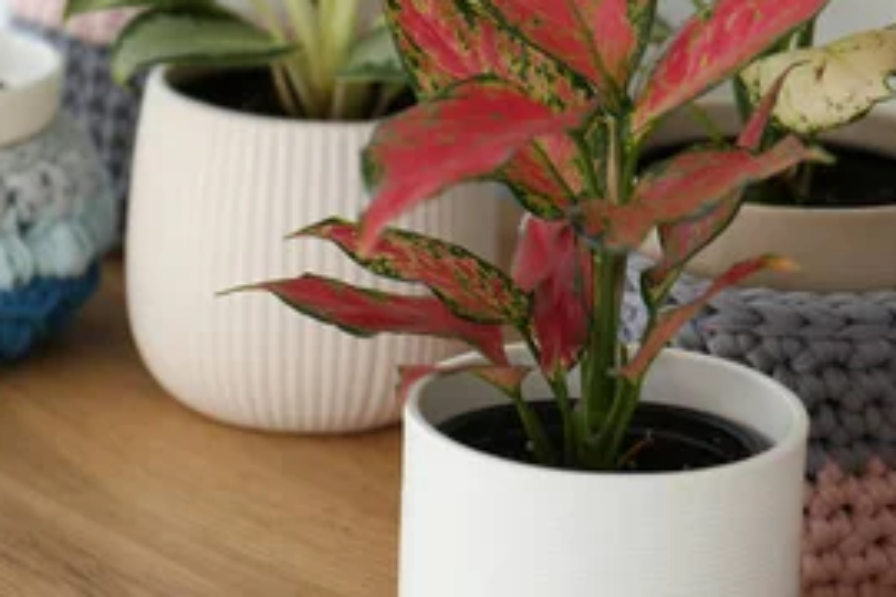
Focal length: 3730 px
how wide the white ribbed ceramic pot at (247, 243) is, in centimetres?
14.5 cm

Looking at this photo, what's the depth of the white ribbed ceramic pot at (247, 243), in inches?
54.6 in

